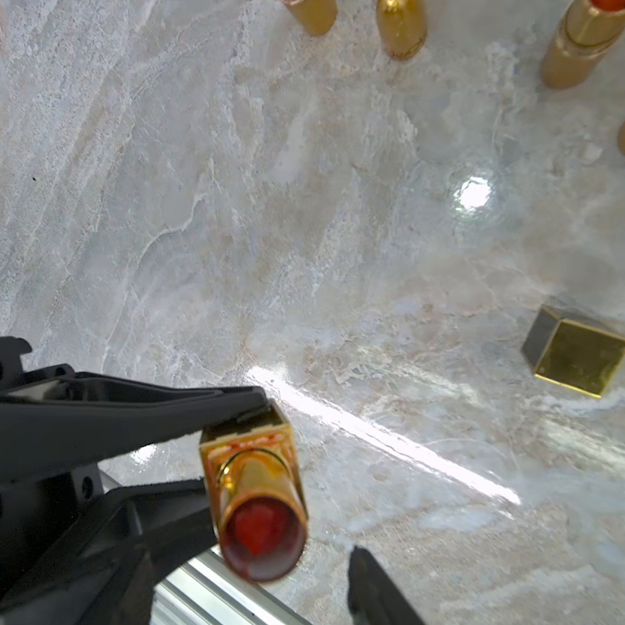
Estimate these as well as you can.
Prompt: How much space is there between your fingertips and the lipstick tube @ (589, 30)? Answer in a sentence.
Response: The gap is 17.8 cm.

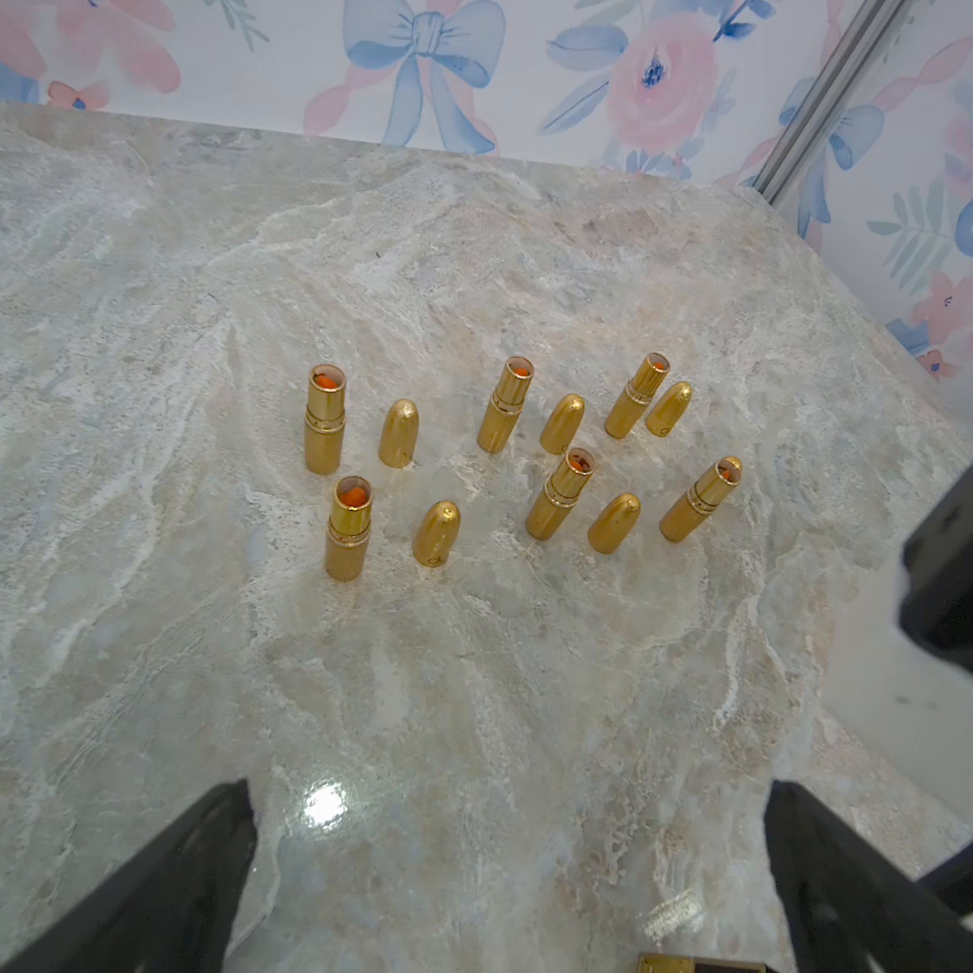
Prompt: How much space is there between your fingertips and the bullet-shaped gold cap @ (561, 427)? Answer in a sentence.
Response: The gap is 26.3 cm.

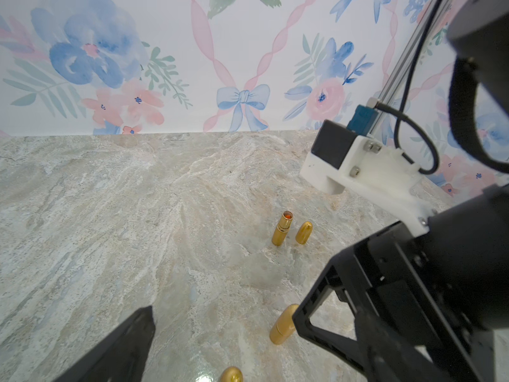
Prompt: How much space is there between your fingertips and the gold cap @ (302, 236)? Answer in a sentence.
Response: The gap is 26.5 cm.

